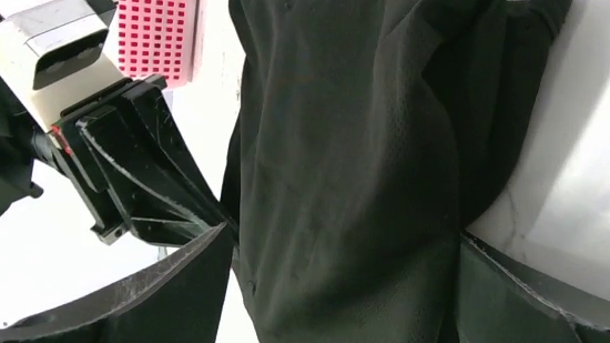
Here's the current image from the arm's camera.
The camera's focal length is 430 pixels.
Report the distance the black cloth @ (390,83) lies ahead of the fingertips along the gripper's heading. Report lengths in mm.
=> 18 millimeters.
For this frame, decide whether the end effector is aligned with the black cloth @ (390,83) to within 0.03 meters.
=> No.
